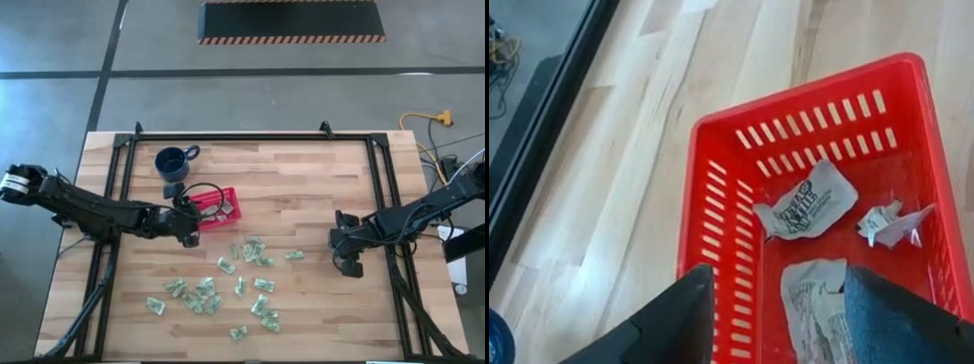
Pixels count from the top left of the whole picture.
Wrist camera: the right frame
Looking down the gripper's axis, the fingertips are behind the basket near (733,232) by 10.6 cm.
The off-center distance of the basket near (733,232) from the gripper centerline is 1.5 cm left.
